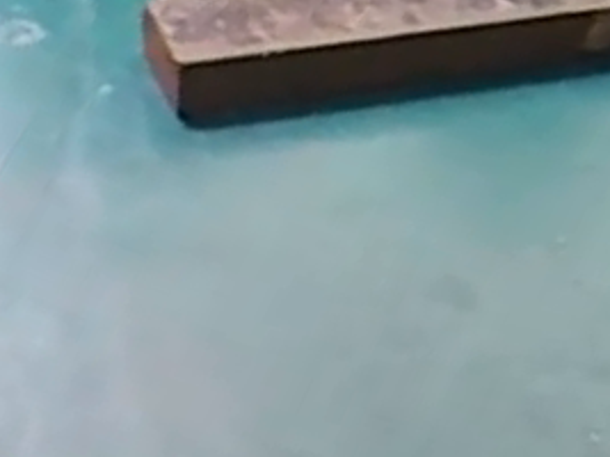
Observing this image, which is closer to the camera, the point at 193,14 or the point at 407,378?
the point at 407,378

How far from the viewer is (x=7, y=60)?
35.9cm

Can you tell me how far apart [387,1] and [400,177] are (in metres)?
0.048

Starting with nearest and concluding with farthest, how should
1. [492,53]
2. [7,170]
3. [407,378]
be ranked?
[407,378]
[7,170]
[492,53]

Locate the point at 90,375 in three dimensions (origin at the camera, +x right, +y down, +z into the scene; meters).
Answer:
(-0.040, 0.028, 0.280)

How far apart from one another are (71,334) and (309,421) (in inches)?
2.01

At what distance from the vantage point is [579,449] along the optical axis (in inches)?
10.73

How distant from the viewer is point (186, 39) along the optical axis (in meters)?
0.342

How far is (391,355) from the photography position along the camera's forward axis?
0.291 meters

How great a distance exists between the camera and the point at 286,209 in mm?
323

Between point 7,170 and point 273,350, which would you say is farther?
point 7,170

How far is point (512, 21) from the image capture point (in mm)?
359

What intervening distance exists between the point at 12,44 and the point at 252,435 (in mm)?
138

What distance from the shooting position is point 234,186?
12.96 inches

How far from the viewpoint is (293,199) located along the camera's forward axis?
12.83 inches

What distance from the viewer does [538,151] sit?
1.135 feet

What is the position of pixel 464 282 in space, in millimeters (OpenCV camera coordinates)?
(34, 11, 311)

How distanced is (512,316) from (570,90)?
84mm

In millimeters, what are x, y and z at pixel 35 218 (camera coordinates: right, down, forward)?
(-57, -2, 316)

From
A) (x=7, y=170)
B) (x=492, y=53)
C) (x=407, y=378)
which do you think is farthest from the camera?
(x=492, y=53)

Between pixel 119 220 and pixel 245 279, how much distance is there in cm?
3.3

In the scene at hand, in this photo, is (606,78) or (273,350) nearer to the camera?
(273,350)

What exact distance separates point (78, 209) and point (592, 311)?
111 millimetres
